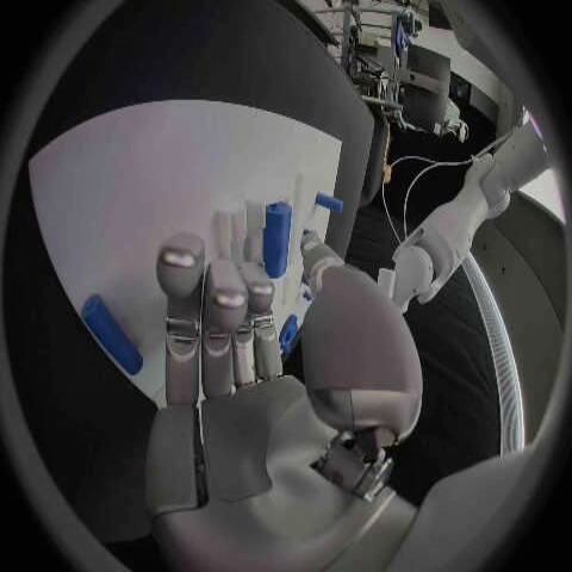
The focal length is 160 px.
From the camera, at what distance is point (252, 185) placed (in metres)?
0.128

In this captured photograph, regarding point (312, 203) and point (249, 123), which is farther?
point (312, 203)

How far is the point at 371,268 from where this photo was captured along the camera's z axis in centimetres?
138.4

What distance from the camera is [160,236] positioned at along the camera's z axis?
3.18 inches

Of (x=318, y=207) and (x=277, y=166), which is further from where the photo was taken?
(x=318, y=207)

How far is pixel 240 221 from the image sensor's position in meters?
0.133

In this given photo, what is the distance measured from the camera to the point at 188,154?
0.249 ft

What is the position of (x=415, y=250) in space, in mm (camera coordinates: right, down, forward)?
(237, -48, 230)

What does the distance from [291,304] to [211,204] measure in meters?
0.234

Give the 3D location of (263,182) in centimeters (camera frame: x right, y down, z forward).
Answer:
(-1.8, -7.6, 13.9)

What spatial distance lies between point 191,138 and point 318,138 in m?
0.181

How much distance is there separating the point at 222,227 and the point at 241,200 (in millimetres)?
24

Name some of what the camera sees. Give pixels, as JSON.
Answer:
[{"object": "blue peg", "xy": [113, 334]}]

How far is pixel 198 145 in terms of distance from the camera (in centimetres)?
7.8

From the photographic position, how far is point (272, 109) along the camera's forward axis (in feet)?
0.380

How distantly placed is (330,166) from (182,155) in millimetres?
245

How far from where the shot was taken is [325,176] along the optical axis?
0.243 metres

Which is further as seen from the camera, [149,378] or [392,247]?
[392,247]
